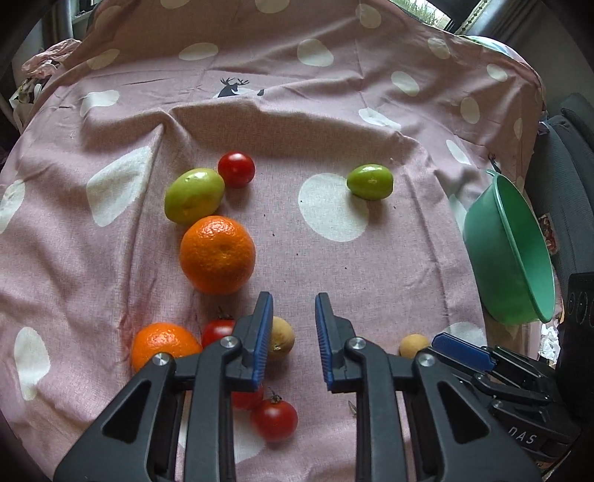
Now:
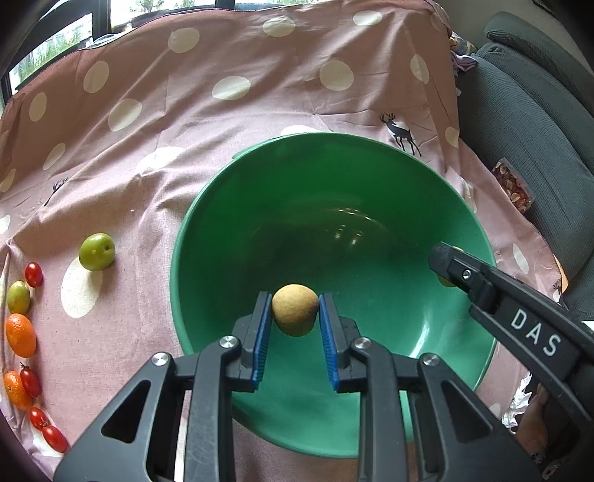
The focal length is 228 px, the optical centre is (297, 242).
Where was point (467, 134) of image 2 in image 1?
[528, 187]
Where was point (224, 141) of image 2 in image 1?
[418, 132]
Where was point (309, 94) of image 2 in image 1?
[452, 117]
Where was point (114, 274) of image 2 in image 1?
[382, 208]
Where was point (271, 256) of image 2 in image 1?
hidden
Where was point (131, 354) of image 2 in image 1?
[419, 282]
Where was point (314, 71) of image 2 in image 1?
[458, 100]
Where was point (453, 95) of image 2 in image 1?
[529, 154]
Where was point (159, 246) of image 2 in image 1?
[443, 203]
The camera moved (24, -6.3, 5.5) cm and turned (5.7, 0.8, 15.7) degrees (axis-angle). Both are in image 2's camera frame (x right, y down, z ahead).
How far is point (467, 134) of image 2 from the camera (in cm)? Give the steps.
Match in image 1: (528, 187)
Lens distortion: too large to triangulate
Estimated depth ≈ 39.6 cm
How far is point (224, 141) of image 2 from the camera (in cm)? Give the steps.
Match in image 1: (418, 132)
Lens distortion: too large to triangulate
Estimated depth ≈ 27.1 cm
